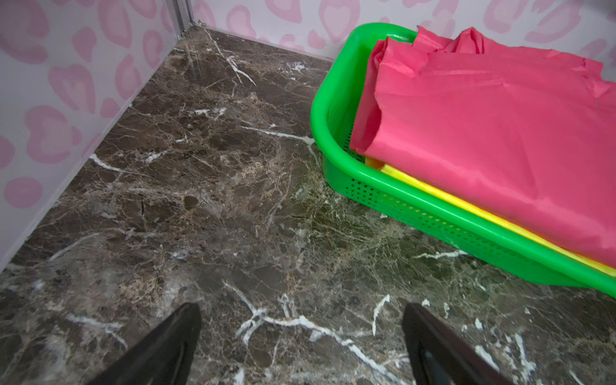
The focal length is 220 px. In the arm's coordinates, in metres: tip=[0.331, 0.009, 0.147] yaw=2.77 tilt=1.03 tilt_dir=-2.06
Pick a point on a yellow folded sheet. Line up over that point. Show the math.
Yellow folded sheet: at (463, 205)
Where the gripper would land: (275, 324)
Error right in the image ≈ 0.150 m
Error up in the image ≈ 0.081 m
Image right, in the arm's axes = (cos(yaw), sin(yaw)) = (cos(2.77), sin(2.77)) = (-0.932, 0.363)
Image up, in the arm's axes = (-sin(yaw), cos(yaw)) = (-0.363, -0.932)
Move = error right × image right + error up × image up = 0.150 × (-0.932, 0.363) + 0.081 × (-0.363, -0.932) = (-0.169, -0.021) m
Target = tip + move = (0.331, 0.009) + (-0.169, -0.021) = (0.162, -0.012) m
Distance to move = √((-0.169)² + (-0.021)²) = 0.170 m
Lined up before the move (within 0.02 m)? 0.170 ≥ 0.02, so no
